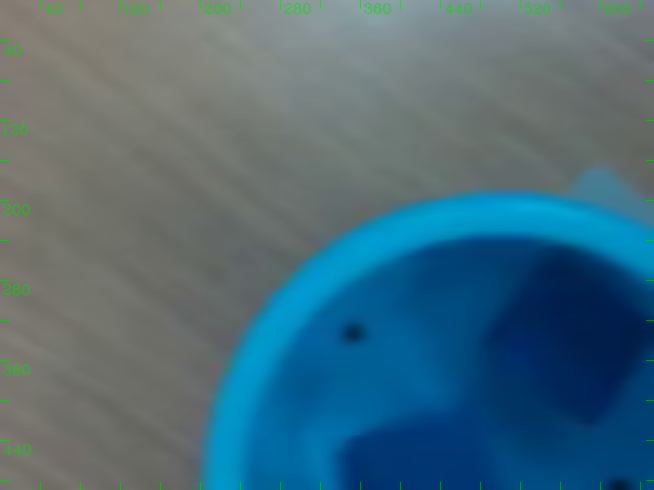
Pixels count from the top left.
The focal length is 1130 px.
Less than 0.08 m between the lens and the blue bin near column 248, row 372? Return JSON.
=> {"answer": false}
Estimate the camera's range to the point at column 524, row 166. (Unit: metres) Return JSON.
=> {"answer_m": 0.258}
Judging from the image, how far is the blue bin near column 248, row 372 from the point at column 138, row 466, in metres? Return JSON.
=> {"answer_m": 0.089}
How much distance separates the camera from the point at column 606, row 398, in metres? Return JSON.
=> {"answer_m": 0.253}
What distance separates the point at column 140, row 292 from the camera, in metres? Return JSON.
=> {"answer_m": 0.269}
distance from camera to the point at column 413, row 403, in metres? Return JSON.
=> {"answer_m": 0.259}
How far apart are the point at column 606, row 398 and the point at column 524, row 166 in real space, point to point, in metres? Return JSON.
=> {"answer_m": 0.055}
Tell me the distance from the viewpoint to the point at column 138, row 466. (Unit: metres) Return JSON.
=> {"answer_m": 0.272}
